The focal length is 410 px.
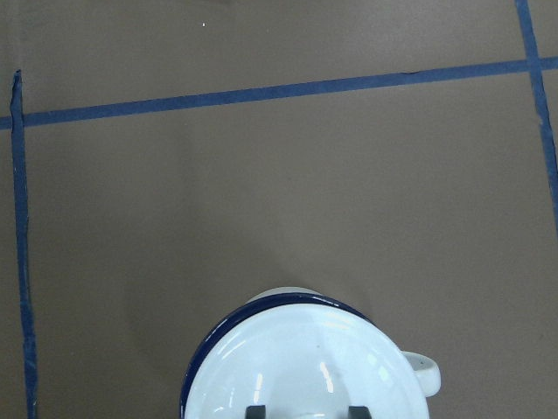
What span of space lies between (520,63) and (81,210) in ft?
1.163

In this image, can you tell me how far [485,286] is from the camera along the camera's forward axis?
0.985 feet

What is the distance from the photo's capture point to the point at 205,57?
31.5cm

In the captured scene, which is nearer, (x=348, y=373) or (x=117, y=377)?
(x=348, y=373)

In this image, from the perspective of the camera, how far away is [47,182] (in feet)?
1.004

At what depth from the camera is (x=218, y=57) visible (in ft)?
1.034

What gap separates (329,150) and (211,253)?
0.118m

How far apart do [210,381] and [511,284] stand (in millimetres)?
236

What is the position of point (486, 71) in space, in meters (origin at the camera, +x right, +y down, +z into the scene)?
(0.161, -0.107, 0.315)

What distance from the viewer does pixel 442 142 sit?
30.9 centimetres

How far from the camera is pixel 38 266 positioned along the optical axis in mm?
300

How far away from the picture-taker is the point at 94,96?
31.2cm

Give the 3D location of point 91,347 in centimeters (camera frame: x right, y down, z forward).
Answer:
(-13.6, 10.1, 29.5)

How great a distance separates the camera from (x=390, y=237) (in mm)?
303

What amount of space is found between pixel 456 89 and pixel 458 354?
199 millimetres

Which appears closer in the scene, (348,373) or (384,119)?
(348,373)
